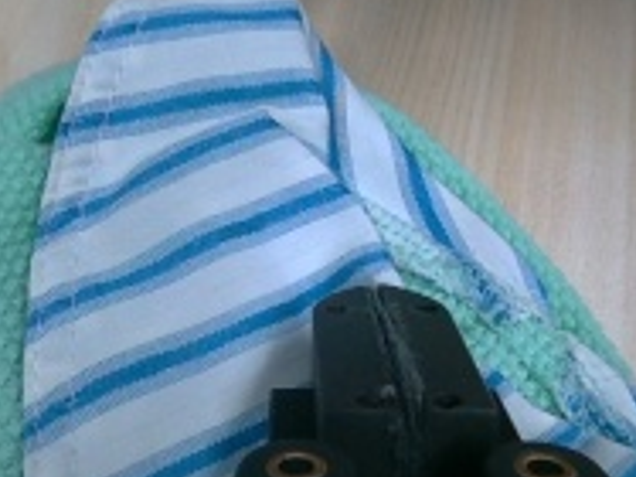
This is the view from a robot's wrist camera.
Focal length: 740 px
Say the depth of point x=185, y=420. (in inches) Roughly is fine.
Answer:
3 in.
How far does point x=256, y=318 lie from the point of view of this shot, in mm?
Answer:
94 mm.
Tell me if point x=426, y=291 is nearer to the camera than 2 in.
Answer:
No.
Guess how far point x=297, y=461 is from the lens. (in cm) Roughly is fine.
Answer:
7 cm.
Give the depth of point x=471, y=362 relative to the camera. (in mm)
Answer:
83 mm.
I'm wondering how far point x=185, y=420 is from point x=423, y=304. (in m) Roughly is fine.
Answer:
0.03 m.
